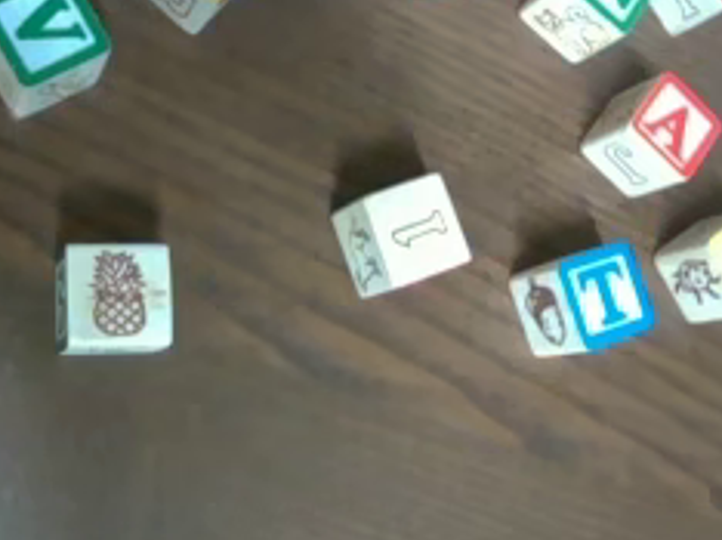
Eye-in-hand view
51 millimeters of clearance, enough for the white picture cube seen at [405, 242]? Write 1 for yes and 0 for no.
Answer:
1
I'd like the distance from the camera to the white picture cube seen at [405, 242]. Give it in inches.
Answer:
~12.4 inches
